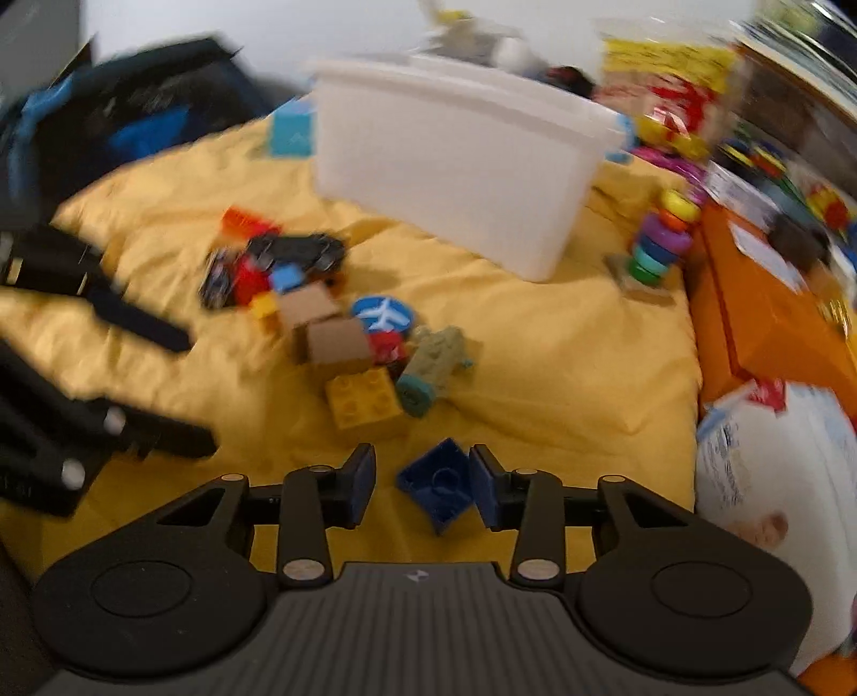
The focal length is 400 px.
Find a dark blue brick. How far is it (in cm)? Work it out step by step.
Location: (440, 490)
Edges: (421, 456), (466, 511)
Size in the image = sqrt((466 - 421)**2 + (511 - 456)**2) = 71 px
True size ~ 3.1 cm
Distance from the camera = focal length * true size / size in the image = 400 * 3.1 / 71 = 17.5 cm
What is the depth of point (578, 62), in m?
0.541
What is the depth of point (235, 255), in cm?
25.0
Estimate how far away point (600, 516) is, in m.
0.079
